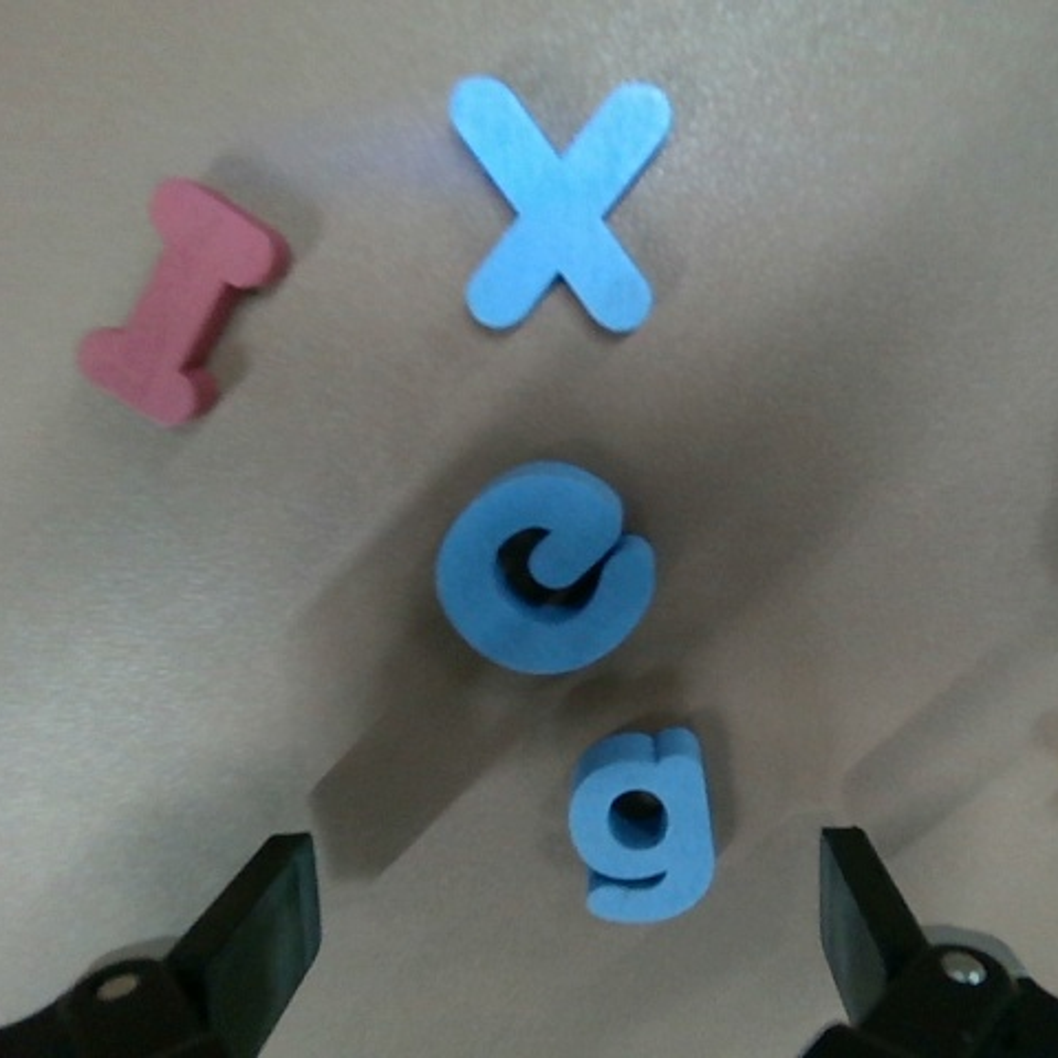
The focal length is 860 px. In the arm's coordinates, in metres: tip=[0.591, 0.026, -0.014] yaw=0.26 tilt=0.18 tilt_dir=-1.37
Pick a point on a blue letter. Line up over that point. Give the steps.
Blue letter: pixel (649, 854)
Spot straight below the gripper: (570, 842)
Gap right in the image ≈ 0.015 m
Gap up in the image ≈ 0.009 m
Image right, in the arm's axes = (cos(yaw), sin(yaw)) = (cos(0.26), sin(0.26)) = (0.966, 0.257)
Image up, in the arm's axes = (-sin(yaw), cos(yaw)) = (-0.257, 0.966)
Move = gap right × image right + gap up × image up = 0.015 × (0.966, 0.257) + 0.009 × (-0.257, 0.966) = (0.012, 0.013) m
Goal = tip + move = (0.591, 0.026) + (0.012, 0.013) = (0.603, 0.039) m
Distance to move = √(0.012² + 0.013²) = 0.018 m
Lined up before the move (within 0.02 m)? 0.018 < 0.02, so yes
